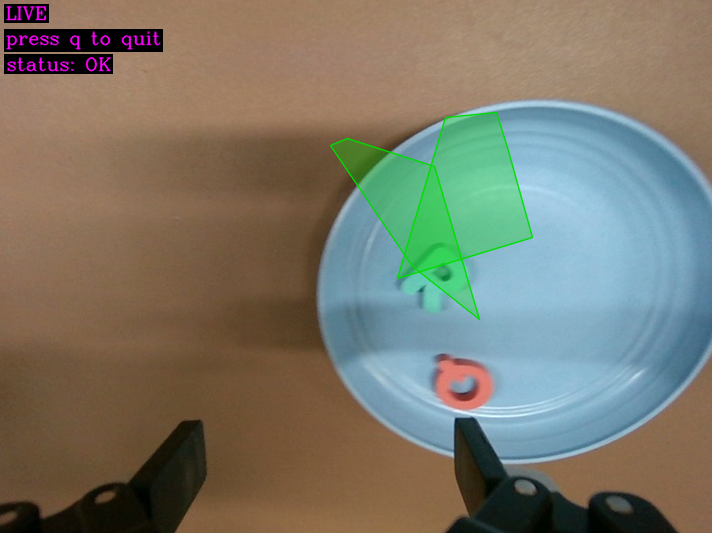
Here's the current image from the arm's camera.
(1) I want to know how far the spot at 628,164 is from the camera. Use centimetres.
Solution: 19.7 cm
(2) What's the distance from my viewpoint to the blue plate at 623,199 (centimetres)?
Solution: 20.6 cm
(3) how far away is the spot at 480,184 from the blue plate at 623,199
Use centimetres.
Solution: 6.9 cm
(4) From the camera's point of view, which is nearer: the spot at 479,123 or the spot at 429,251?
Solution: the spot at 479,123
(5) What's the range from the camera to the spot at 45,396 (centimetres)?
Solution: 30.3 cm
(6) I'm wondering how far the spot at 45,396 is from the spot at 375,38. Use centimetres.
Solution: 32.2 cm
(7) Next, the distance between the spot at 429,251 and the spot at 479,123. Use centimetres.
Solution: 6.8 cm
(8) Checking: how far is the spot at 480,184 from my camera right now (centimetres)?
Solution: 21.4 cm
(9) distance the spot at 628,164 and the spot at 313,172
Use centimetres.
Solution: 15.0 cm
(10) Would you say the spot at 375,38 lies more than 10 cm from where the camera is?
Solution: yes
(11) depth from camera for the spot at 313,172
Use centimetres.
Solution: 22.4 cm
